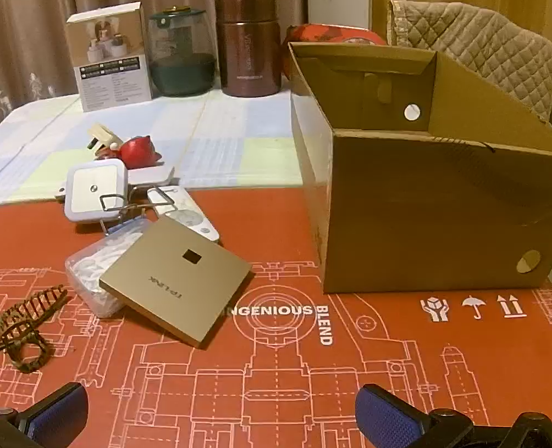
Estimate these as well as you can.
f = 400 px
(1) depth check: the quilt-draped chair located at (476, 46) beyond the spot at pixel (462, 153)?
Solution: yes
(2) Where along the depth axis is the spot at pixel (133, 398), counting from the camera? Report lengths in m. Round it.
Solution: 0.23 m
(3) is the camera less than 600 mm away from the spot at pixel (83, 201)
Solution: yes
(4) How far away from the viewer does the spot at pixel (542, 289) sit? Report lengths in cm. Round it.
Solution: 32 cm
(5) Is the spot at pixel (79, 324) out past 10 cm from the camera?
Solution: yes
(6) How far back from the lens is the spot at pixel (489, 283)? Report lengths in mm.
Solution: 311 mm
